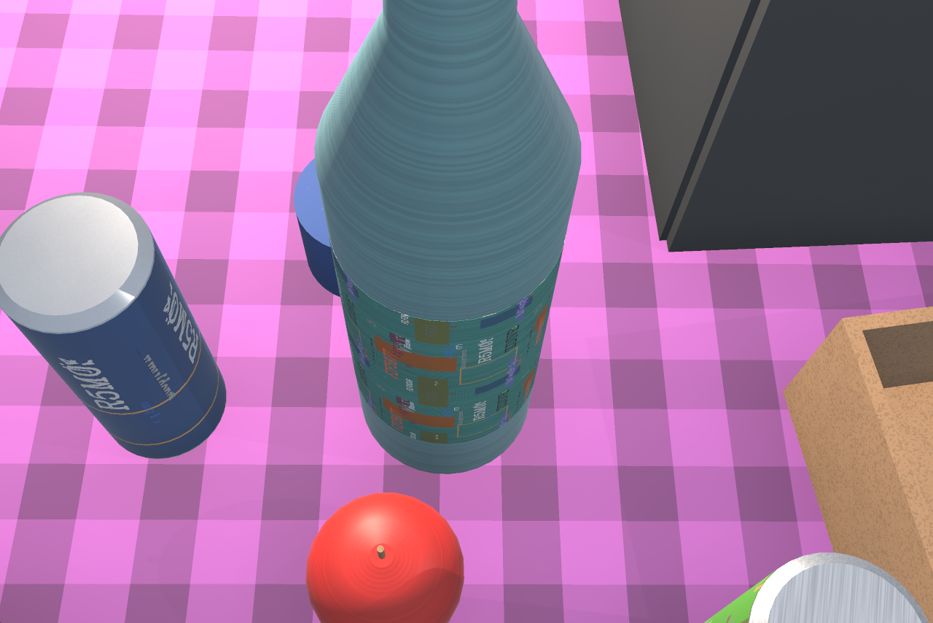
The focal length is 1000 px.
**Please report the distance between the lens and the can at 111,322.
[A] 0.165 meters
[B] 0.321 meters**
B

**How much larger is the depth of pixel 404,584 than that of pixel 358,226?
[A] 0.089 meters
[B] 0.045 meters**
A

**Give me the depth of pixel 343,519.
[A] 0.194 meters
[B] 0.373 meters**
B

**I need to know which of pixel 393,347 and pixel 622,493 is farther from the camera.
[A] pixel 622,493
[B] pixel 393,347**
A

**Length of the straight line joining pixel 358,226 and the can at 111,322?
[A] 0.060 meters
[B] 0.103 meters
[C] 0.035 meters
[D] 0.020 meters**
B

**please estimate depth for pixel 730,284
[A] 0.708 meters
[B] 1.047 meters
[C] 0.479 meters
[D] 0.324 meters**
C

